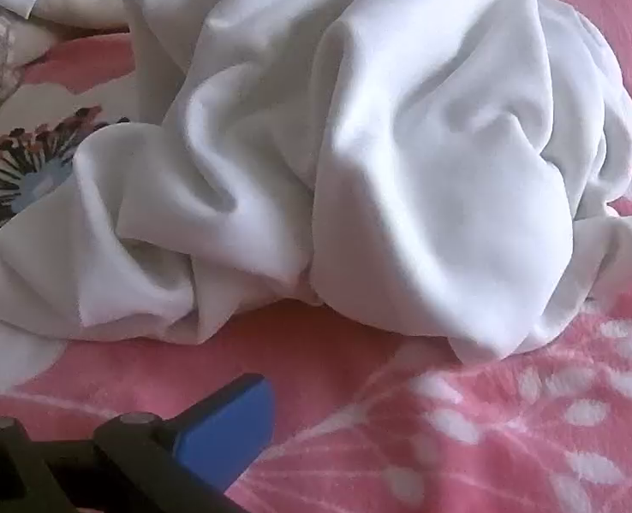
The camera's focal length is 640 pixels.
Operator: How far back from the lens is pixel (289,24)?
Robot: About 242 millimetres
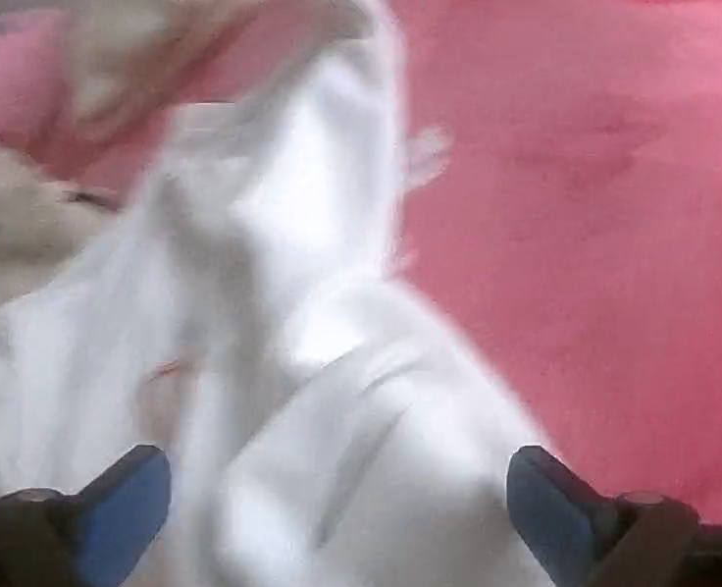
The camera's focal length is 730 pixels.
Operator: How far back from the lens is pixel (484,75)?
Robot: About 278 millimetres
